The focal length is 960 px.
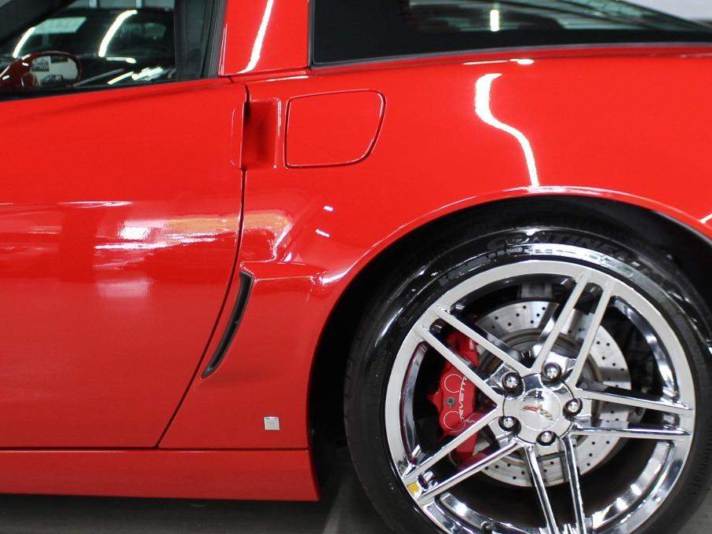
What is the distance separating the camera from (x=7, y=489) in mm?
1731

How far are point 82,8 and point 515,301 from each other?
954 mm

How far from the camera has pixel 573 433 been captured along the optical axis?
158 cm

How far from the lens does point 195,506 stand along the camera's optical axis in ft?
6.66

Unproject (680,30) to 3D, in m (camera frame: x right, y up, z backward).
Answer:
(0.65, 0.47, -1.85)

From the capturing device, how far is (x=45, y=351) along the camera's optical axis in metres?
1.61

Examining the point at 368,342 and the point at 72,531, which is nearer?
the point at 368,342

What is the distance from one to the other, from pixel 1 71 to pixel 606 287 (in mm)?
1134

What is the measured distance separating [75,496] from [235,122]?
96 centimetres

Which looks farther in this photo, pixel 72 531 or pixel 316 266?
pixel 72 531

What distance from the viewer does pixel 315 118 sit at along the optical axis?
5.06 feet

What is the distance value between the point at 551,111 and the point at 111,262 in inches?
29.3

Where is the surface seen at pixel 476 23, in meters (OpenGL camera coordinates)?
(0.22, 0.45, -1.74)

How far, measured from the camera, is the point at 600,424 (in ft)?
5.18

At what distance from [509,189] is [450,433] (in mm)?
429

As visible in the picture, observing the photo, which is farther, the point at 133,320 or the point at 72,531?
the point at 72,531

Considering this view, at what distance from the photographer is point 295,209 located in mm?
1531

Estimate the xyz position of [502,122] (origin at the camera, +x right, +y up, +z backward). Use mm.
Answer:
(234, 230, -1510)

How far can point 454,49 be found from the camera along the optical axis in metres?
1.66

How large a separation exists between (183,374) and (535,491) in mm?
610

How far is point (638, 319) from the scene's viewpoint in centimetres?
153
